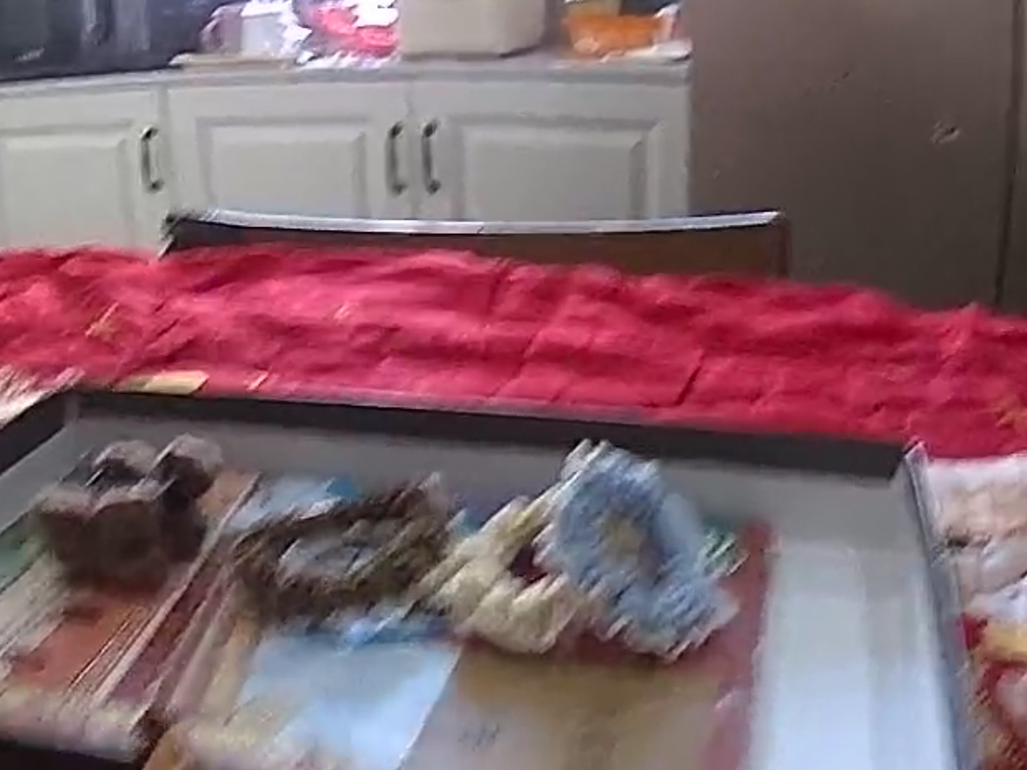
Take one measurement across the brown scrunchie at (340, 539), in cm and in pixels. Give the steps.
Physical size ≈ 6.5 cm
Edges: (243, 588), (449, 526)
Size in pixels = √((449 - 243)² + (588 - 526)²) = 215 px
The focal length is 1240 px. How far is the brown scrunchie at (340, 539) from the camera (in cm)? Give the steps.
Distance = focal length × physical size / size in pixels = 1240 × 6.5 / 215 = 37.5 cm
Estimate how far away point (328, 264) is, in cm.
72.8
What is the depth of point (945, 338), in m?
0.585
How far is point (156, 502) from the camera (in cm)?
37.9
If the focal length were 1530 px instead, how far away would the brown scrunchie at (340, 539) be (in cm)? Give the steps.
Distance = focal length × physical size / size in pixels = 1530 × 6.5 / 215 = 46.3 cm
